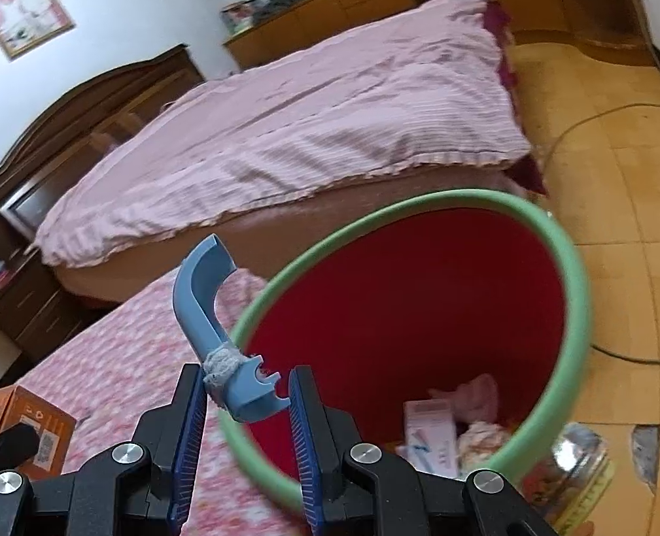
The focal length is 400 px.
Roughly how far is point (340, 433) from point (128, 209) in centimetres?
128.4

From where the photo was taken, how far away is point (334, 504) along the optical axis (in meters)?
0.070

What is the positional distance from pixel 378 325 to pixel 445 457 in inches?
5.76

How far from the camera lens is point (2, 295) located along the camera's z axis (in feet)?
4.557

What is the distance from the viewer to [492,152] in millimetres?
568

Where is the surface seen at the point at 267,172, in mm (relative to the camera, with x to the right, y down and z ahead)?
(-126, -199, 825)

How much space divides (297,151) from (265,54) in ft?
9.107

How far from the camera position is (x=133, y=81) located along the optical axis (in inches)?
91.02

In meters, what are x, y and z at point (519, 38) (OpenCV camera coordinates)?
(1.334, -1.486, 2.166)

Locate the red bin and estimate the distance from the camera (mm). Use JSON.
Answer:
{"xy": [579, 282], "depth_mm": 185}

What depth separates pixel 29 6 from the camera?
1.645 meters

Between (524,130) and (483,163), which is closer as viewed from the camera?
(483,163)

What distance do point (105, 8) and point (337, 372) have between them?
10.068 feet

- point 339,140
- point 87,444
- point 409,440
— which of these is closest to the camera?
point 87,444

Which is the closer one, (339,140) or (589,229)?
(339,140)

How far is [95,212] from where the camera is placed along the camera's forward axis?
4.661ft

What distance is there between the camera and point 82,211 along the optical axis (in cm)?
151.6

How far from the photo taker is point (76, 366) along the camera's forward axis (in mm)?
416
